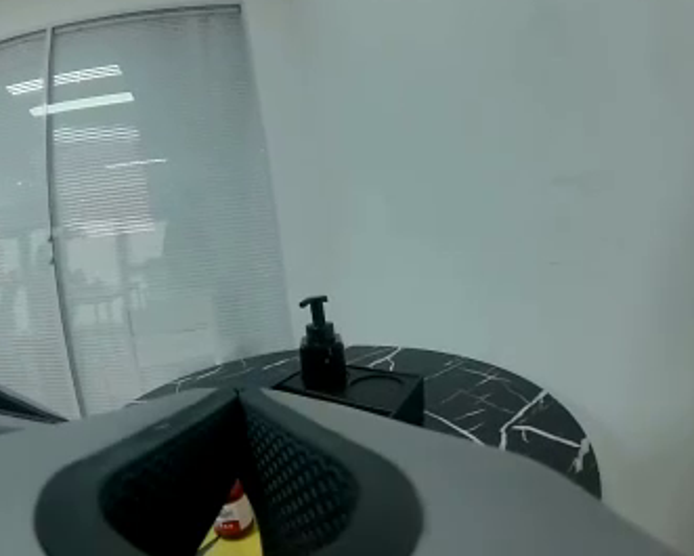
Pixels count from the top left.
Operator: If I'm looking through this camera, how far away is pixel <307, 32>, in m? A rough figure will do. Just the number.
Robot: 1.30
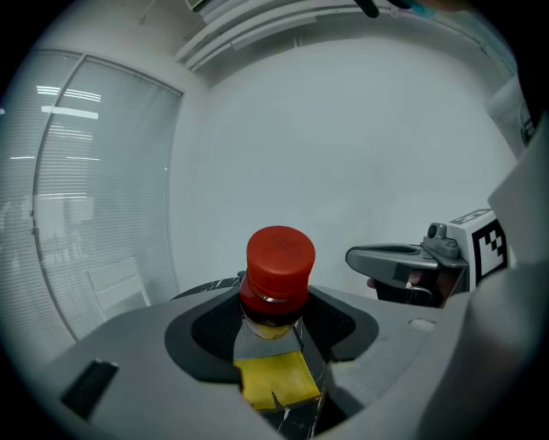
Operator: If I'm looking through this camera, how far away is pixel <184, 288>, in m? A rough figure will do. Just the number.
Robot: 1.11
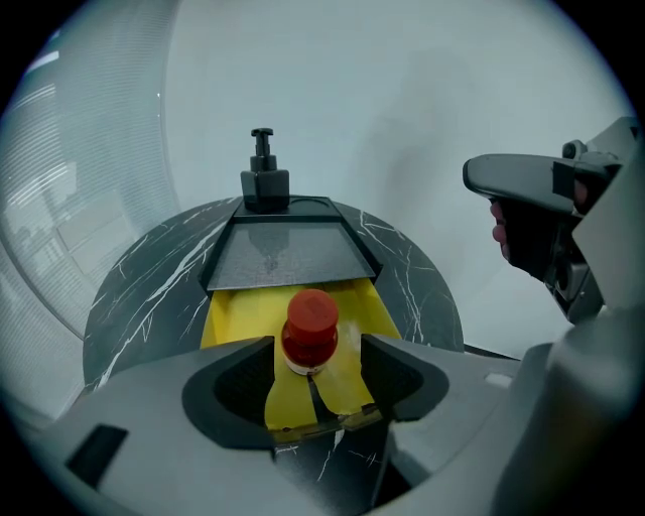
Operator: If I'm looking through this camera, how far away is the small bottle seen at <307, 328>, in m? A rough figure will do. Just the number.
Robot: 0.08
